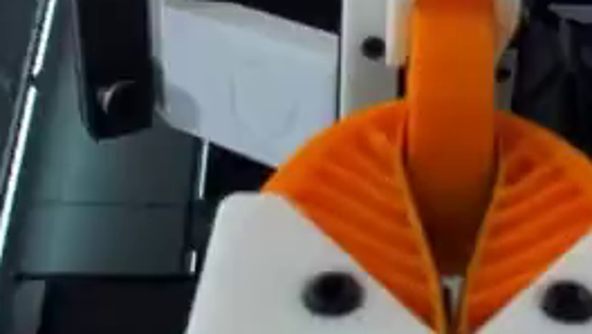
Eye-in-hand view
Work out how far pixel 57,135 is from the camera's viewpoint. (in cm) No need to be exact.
323 cm
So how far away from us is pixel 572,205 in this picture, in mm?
132 mm
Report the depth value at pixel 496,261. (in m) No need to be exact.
0.12 m
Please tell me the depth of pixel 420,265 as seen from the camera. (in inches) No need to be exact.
5 in
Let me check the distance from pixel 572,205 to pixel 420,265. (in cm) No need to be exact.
3 cm
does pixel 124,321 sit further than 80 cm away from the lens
Yes
